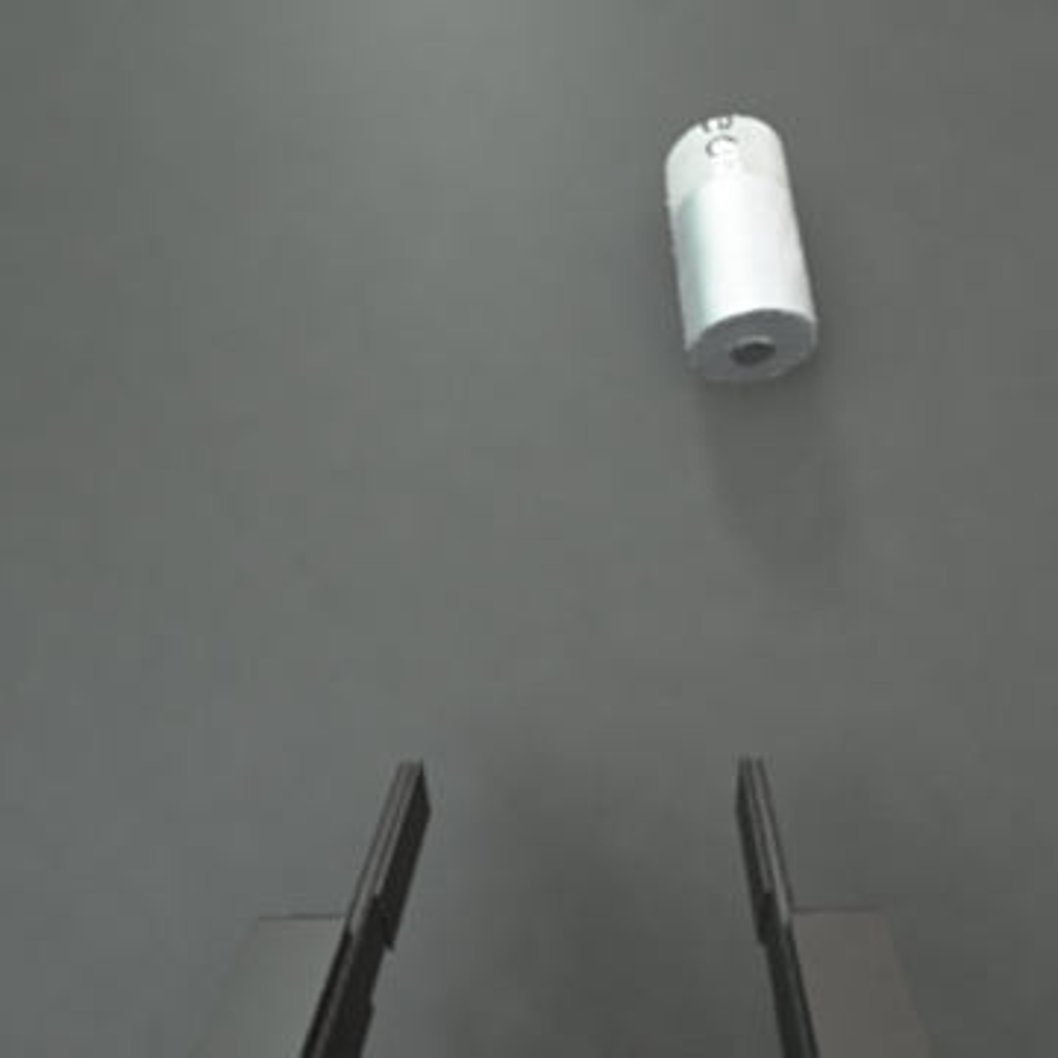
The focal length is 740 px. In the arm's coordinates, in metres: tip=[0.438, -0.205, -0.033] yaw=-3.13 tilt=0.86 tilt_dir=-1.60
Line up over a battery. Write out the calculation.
Battery: at (739, 254)
Going straight down, the gripper lands at: (584, 786)
Gap right in the picture ≈ 0.036 m
Gap up in the picture ≈ 0.121 m
Picture right, in the arm's axes = (cos(yaw), sin(yaw)) = (cos(-3.13), sin(-3.13)) = (-1.000, -0.012)
Picture up, in the arm's axes = (-sin(yaw), cos(yaw)) = (0.012, -1.000)
Move = gap right × picture right + gap up × picture up = 0.036 × (-1.000, -0.012) + 0.121 × (0.012, -1.000) = (-0.035, -0.121) m
Target = tip + move = (0.438, -0.205) + (-0.035, -0.121) = (0.403, -0.326) m
Distance to move = √((-0.035)² + (-0.121)²) = 0.126 m
Lined up before moving (within 0.02 m)? 0.126 ≥ 0.02, so no
